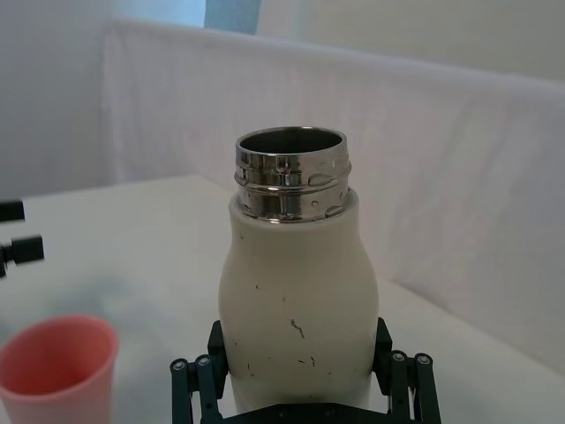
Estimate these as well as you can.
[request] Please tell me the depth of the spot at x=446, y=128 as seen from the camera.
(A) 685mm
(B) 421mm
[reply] B
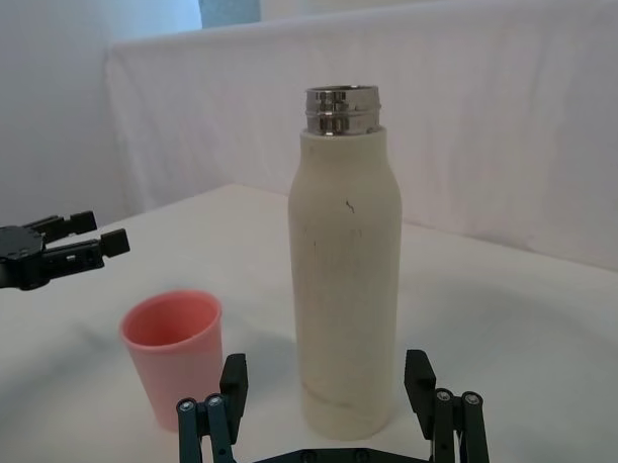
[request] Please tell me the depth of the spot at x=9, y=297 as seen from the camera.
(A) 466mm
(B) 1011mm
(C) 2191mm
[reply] A
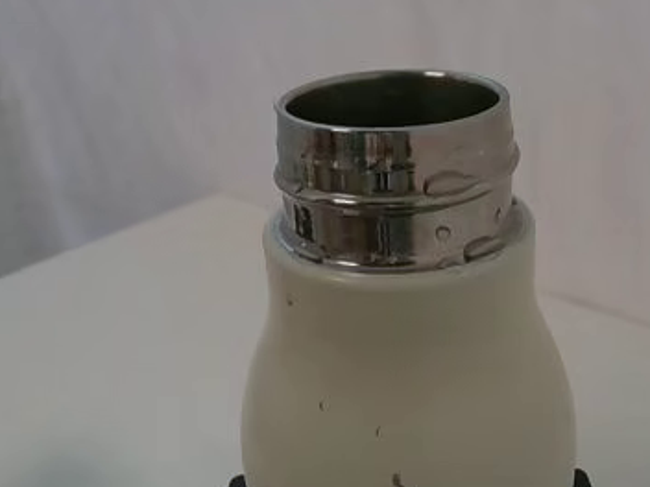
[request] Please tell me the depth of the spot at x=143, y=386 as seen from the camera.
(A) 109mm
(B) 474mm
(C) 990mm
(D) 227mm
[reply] B
